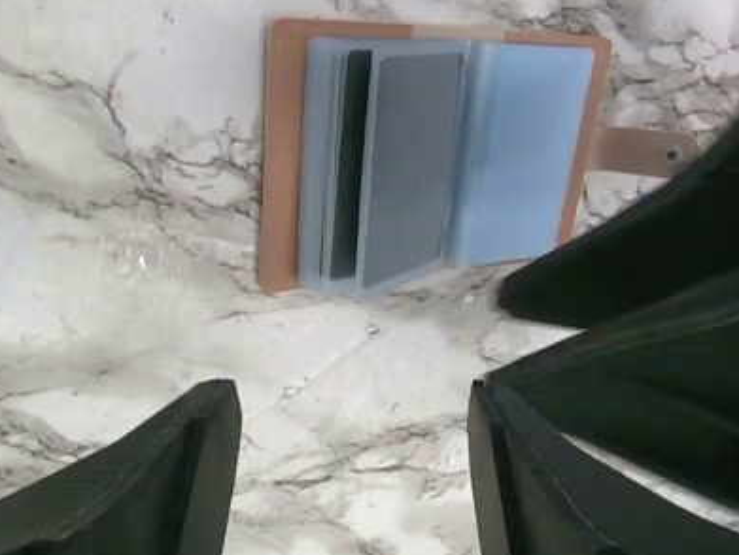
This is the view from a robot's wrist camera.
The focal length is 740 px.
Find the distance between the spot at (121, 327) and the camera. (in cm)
27.7 cm
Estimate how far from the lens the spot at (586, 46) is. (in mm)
329 mm
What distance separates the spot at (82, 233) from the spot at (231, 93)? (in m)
0.071 m
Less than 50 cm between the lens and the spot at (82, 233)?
Yes
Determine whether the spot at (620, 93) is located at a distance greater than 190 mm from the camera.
Yes
